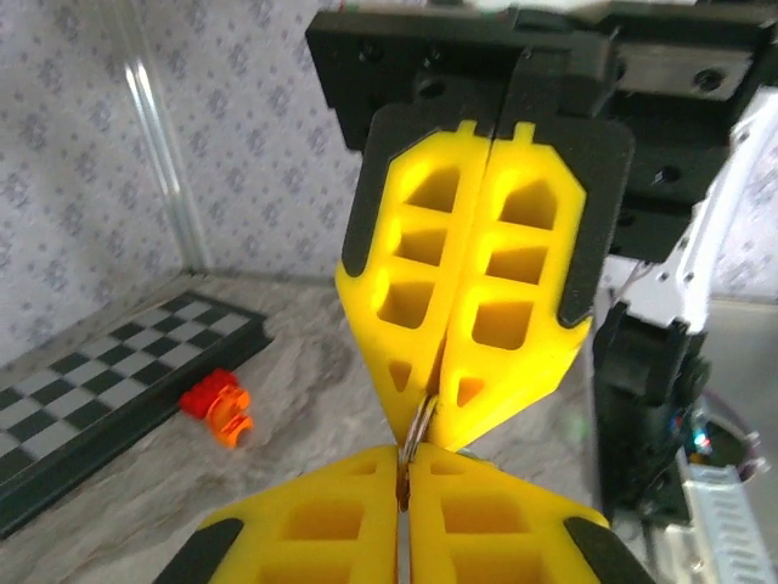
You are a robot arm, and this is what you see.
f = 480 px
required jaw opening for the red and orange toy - 0.056 meters.
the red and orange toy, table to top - 0.021 meters.
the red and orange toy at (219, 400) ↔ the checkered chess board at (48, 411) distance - 0.182 meters.
